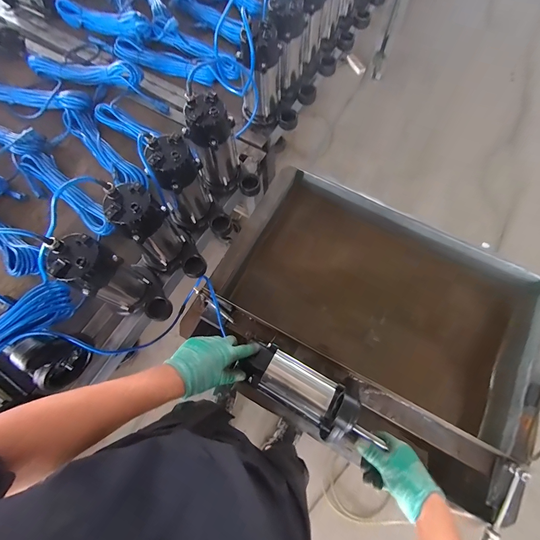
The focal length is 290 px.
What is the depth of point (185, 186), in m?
0.592
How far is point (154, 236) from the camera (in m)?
0.561
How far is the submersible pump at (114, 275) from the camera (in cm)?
58.9
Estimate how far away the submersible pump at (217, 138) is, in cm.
69.9
